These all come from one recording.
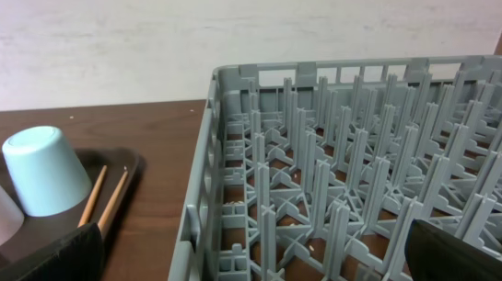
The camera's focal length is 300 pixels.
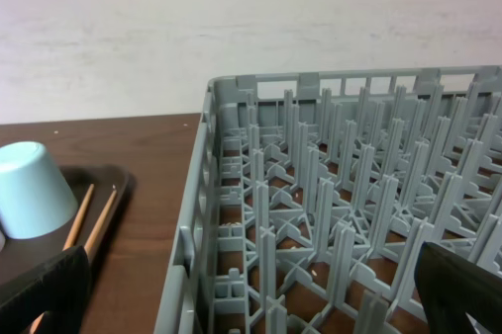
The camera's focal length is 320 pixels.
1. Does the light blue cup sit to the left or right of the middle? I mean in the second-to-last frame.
Left.
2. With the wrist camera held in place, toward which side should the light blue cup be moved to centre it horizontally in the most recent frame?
Right.
